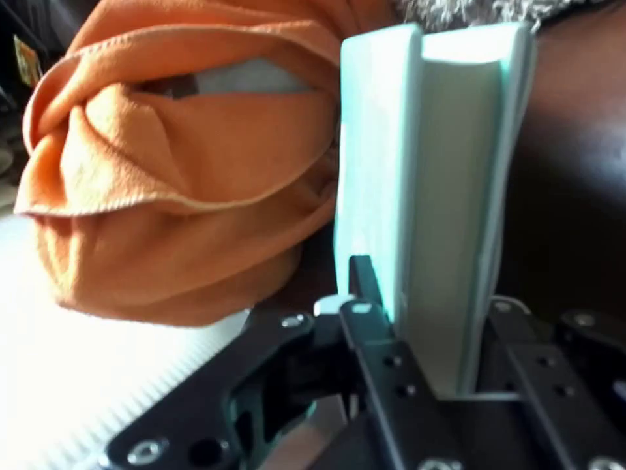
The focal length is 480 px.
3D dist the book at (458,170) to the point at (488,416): 0.066 m.
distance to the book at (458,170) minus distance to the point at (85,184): -0.206 m.
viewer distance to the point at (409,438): 0.074 m.
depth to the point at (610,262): 0.250 m.
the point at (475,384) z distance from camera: 0.134 m.
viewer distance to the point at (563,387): 0.090 m.
